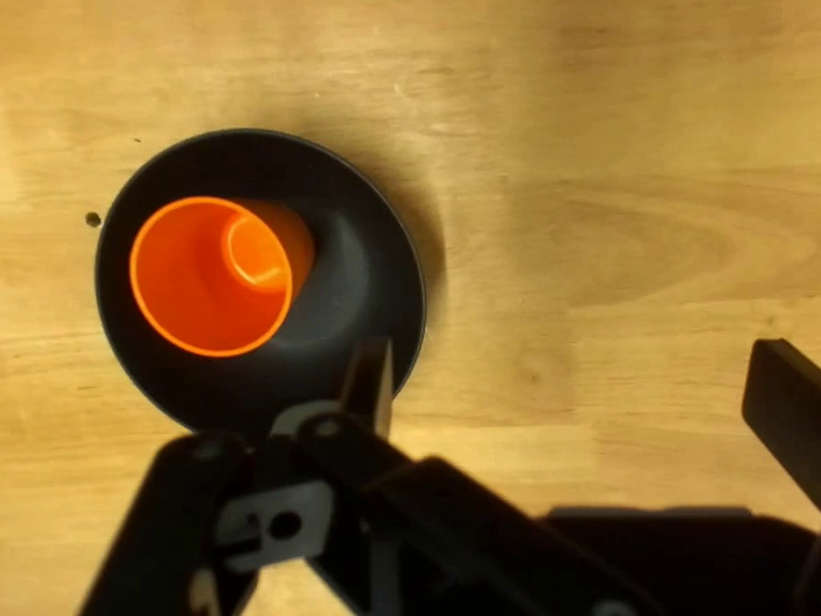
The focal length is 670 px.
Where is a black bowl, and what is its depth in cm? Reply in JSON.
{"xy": [359, 301], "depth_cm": 41.2}
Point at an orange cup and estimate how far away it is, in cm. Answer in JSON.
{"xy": [222, 251], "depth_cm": 39.9}
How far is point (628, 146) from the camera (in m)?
0.381
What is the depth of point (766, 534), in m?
0.092
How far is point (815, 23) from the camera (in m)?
0.358
